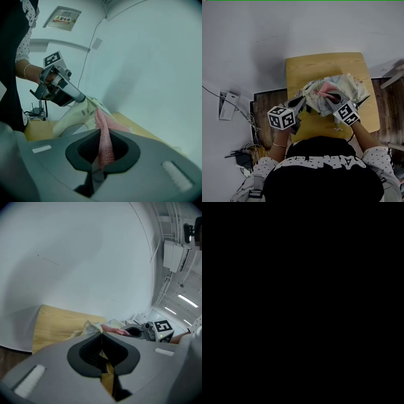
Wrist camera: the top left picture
So how far away from us is the cloth seen at (104,138) in this picture in metres? Number only.
Answer: 0.092
Find the depth of the spot at (122,113). Answer in metres. Number only.
Answer: 0.461
Work out how far the spot at (103,77) is from the camera's viewpoint. Answer in metres. Number only.
Answer: 0.673
Quick one: the spot at (115,62) nearer the lens than the spot at (74,58)? (Y/N)
Answer: Y
Give me the range from the camera to the spot at (142,99). Answer in metres. Number only.
Answer: 0.328
the depth at the spot at (56,111) in metres? Number only.
Answer: 0.939
What distance separates the spot at (123,65) from the camera in metres? Number only.
Answer: 0.440
